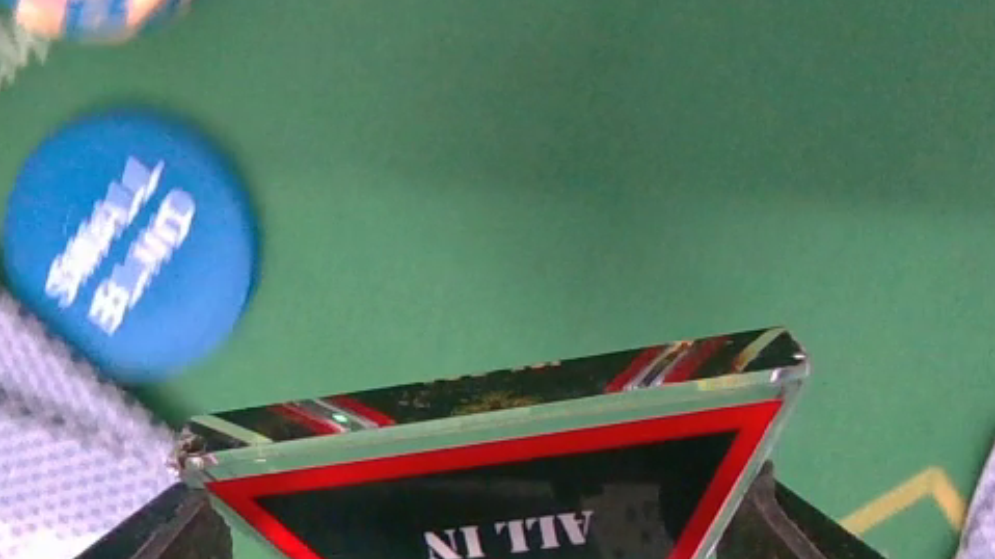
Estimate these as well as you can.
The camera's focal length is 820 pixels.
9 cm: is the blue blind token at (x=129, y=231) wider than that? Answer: nope
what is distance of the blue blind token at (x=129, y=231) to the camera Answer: I'd say 5.8 in.
